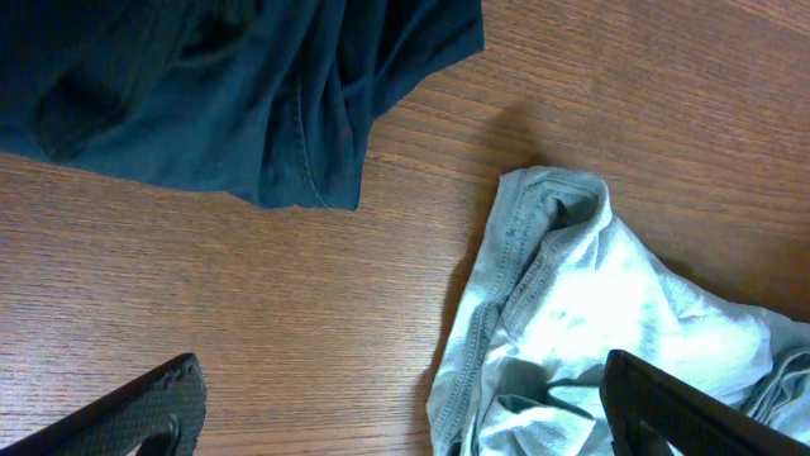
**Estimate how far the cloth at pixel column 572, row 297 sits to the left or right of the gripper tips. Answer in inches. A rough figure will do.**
3 inches right.

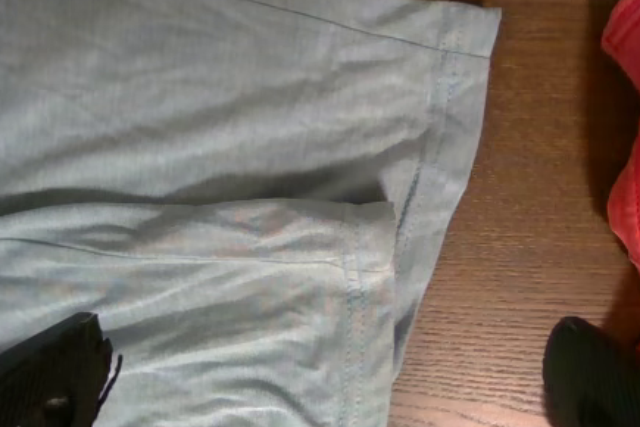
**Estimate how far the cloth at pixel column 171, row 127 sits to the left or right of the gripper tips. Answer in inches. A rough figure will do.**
3 inches left.

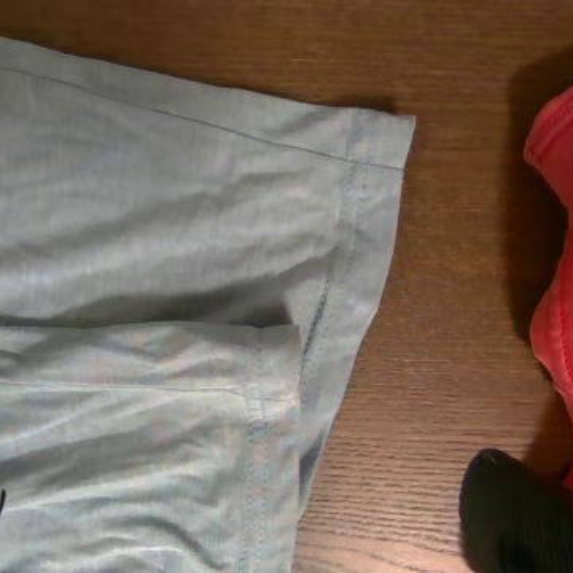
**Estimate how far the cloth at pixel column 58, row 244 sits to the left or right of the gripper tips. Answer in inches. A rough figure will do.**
3 inches left.

